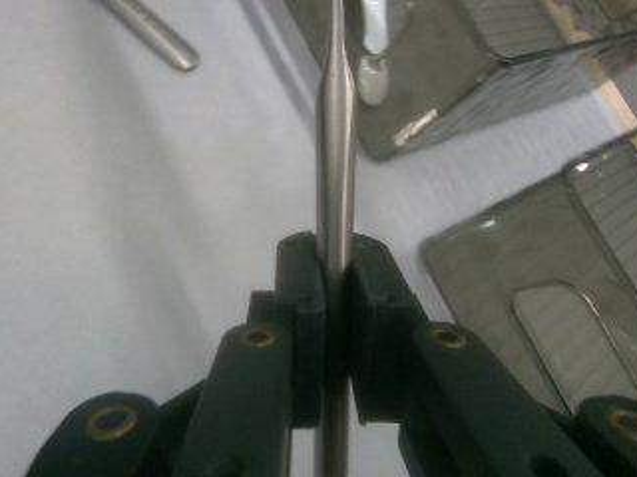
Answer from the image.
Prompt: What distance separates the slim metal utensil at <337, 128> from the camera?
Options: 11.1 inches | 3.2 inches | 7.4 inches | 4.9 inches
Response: 3.2 inches

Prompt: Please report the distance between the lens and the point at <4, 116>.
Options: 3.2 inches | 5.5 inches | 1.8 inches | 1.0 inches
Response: 5.5 inches

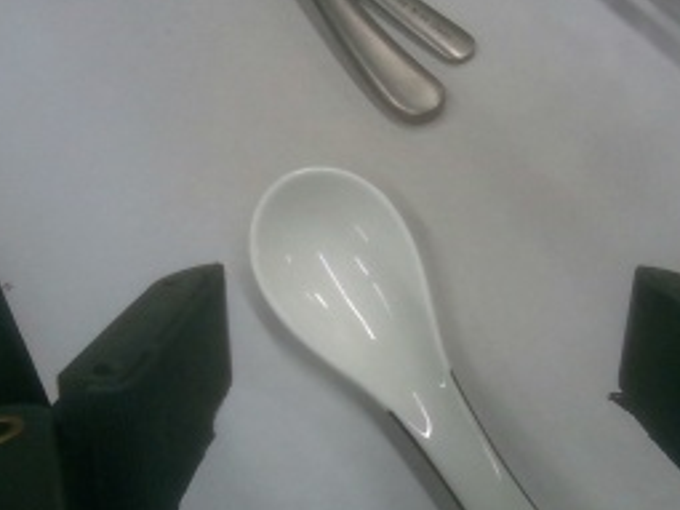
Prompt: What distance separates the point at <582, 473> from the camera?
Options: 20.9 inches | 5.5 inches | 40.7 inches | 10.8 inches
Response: 5.5 inches

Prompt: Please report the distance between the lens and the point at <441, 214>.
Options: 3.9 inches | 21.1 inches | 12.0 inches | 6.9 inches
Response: 6.9 inches

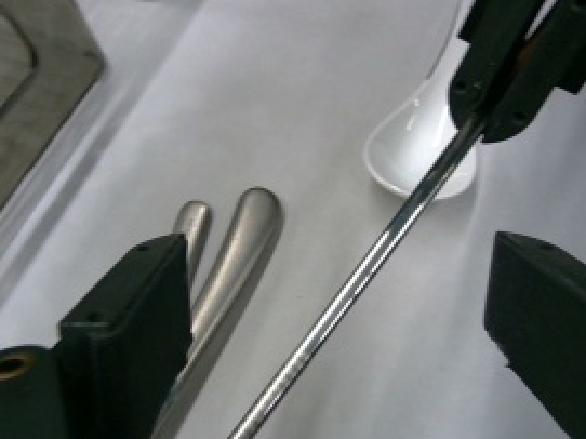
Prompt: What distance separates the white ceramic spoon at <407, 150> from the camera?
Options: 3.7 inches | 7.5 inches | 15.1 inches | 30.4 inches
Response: 7.5 inches

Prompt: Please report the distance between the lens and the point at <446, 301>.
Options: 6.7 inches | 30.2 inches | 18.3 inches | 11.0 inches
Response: 6.7 inches

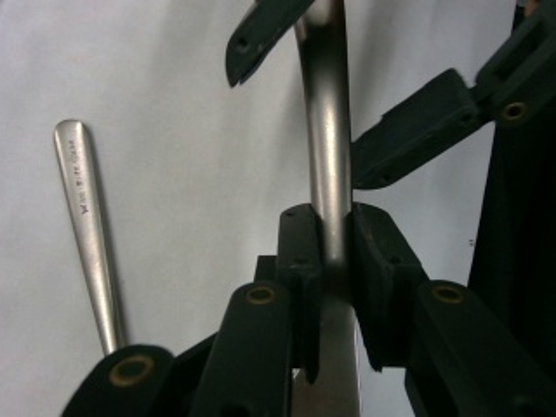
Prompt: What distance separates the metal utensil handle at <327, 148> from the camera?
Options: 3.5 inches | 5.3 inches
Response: 3.5 inches

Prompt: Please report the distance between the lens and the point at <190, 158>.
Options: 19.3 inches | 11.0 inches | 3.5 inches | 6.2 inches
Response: 6.2 inches

